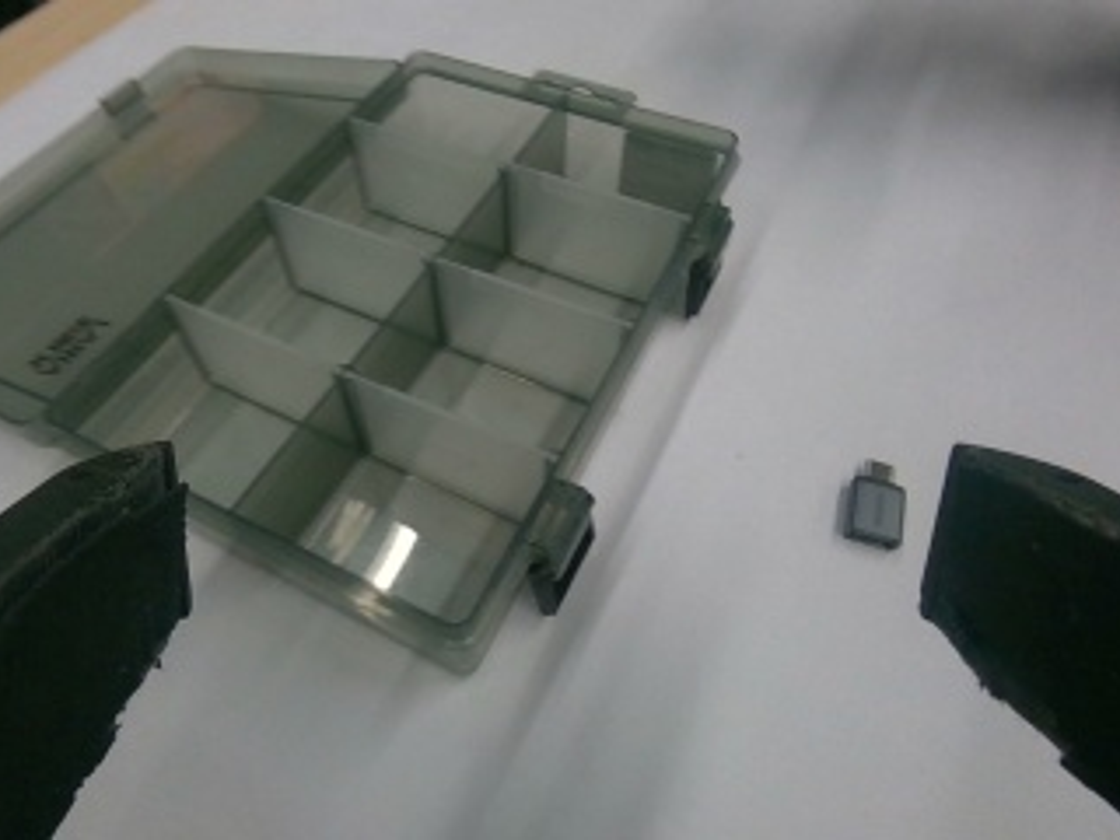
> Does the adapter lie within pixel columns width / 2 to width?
Yes
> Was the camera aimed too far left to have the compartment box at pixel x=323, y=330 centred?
No
